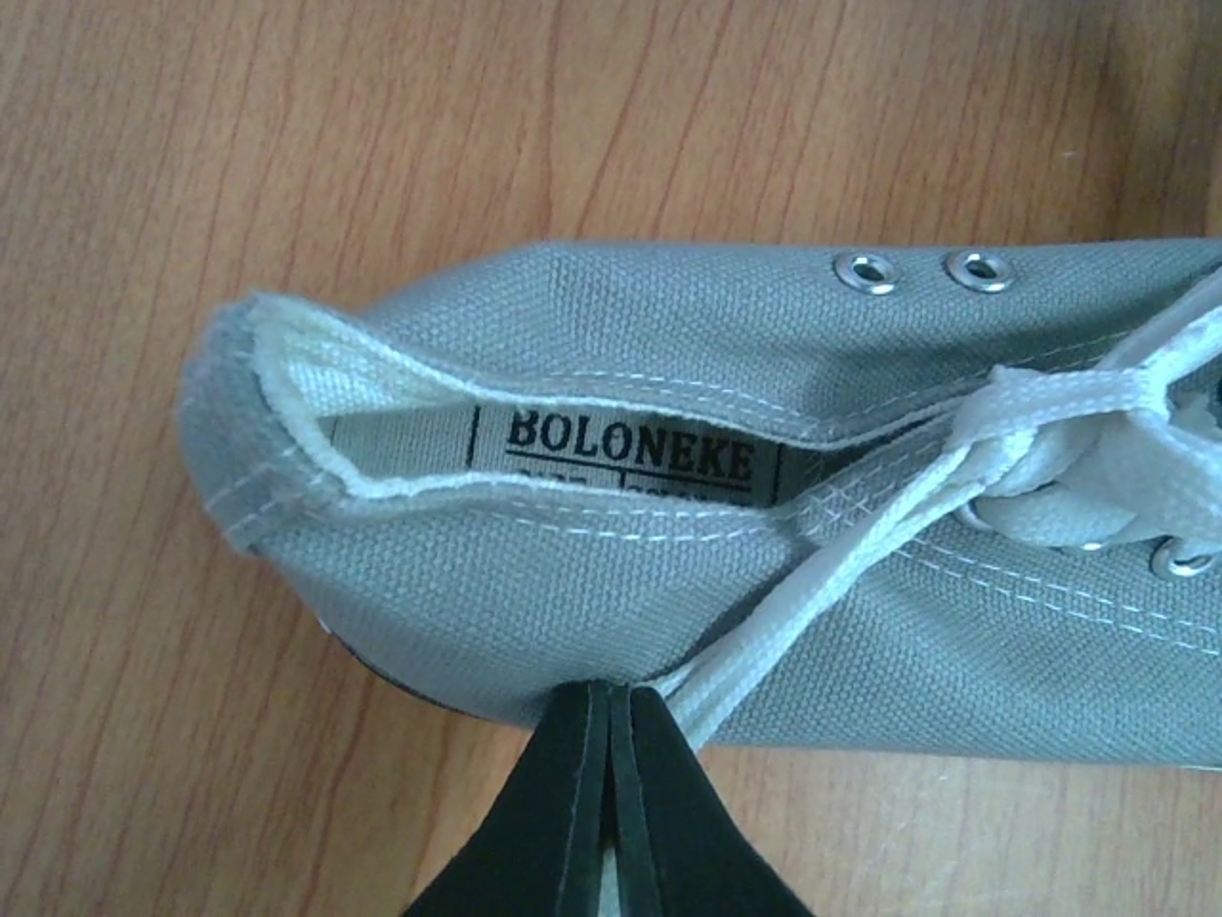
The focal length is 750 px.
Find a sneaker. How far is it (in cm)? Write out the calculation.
Location: (881, 497)
Opposite edges: (700, 247), (700, 744)
Span in the image = 744 - 247 = 497 px
True span ≈ 6.5 cm
Distance = focal length × true span / span in the image = 750 × 6.5 / 497 = 9.8 cm
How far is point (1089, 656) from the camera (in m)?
0.099
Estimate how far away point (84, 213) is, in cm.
12.9
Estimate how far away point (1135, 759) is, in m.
0.105
